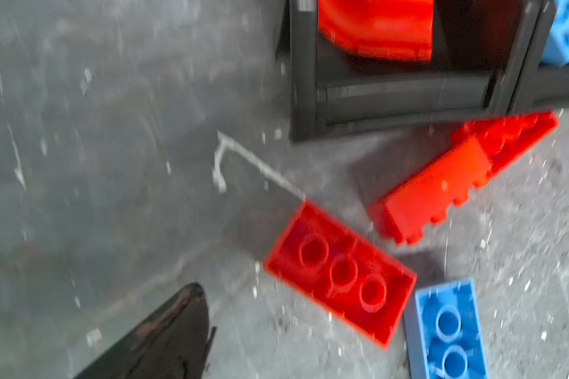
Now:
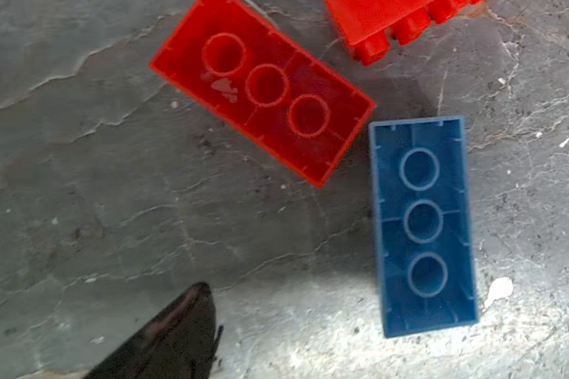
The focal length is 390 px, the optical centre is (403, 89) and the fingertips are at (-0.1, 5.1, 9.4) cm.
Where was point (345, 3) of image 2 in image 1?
[398, 208]
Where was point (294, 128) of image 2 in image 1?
[363, 303]
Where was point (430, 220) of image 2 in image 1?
[458, 364]
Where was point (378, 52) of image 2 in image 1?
[415, 239]
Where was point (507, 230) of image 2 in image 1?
[500, 362]
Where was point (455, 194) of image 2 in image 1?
[473, 340]
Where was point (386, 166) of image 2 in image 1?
[426, 325]
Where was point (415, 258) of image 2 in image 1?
out of view
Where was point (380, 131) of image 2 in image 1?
[422, 298]
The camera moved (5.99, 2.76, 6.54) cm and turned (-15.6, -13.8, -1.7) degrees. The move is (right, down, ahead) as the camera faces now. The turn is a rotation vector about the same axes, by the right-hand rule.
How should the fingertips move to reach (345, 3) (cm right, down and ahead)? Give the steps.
Match in image 1: (398, 208)
Lens distortion: small
Corrected for the turn = (398, 208) rotated by (15.6, 13.8, 1.7) degrees = (490, 101)
Shift in x = 490 − 345 = 145 px
Pixels from centre = 490 − 403 = 87 px
Depth = (focal length × move right − pixels from centre × move ahead) / shift = (390 × 5.99 − 87 × 6.54) / 145 = (2336.1 − 568.98) / 145 = 1767.12 / 145 = 12.2 cm
Right of the camera ≈ -1.8 cm
Down from the camera ≈ -2.5 cm
From the fingertips = (right, down, depth) − fingertips = (-1.8, -2.5, 12.2) − (-0.1, 5.1, 9.4) = (-1.7, -7.6, 2.8) cm
Between the fingers? no
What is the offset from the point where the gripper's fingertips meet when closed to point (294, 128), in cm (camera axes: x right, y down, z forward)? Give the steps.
Match in image 1: (363, 303)
Lens distortion: small
Corrected for the turn = (363, 303) rotated by (15.6, 13.8, 1.7) degrees = (453, 180)
Shift in x = 453 − 294 = 159 px
Pixels from centre = 453 − 403 = 50 px
Depth = (focal length × move right − pixels from centre × move ahead) / shift = (390 × 5.99 − 50 × 6.54) / 159 = (2336.1 − 327) / 159 = 2009.1 / 159 = 12.6 cm
Right of the camera = (x − centre x) × depth / focal length = (294 − 403) × 12.6 / 390 = -3.5 cm
Down from the camera = (y − centre y) × depth / focal length = (128 − 89) × 12.6 / 390 = 1.3 cm
From the fingertips = (right, down, depth) − fingertips = (-3.5, 1.3, 12.6) − (-0.1, 5.1, 9.4) = (-3.4, -3.8, 3.2) cm
Between the fingers? no
